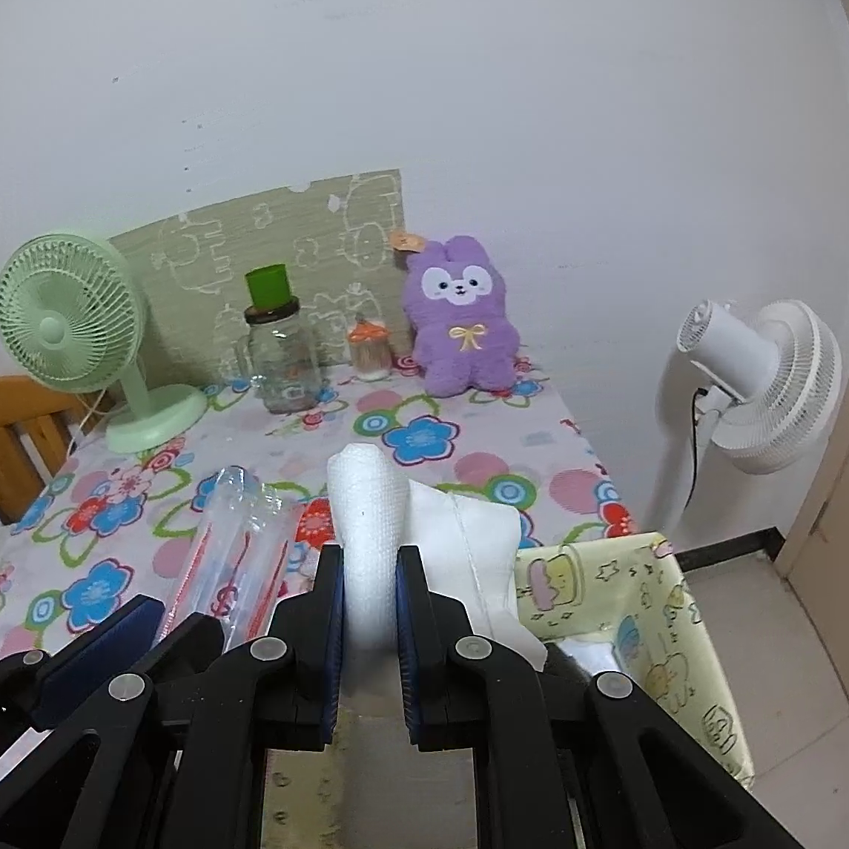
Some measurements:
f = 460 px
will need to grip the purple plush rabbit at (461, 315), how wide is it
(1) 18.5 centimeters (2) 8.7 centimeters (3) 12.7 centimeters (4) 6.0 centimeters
3
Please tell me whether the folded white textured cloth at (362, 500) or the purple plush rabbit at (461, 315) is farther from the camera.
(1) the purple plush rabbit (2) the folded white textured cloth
1
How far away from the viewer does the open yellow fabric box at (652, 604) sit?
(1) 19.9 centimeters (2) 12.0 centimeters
1
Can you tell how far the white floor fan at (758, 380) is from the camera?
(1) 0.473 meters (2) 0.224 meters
1
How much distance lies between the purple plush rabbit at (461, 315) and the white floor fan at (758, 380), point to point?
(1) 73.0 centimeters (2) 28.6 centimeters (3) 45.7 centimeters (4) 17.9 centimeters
3
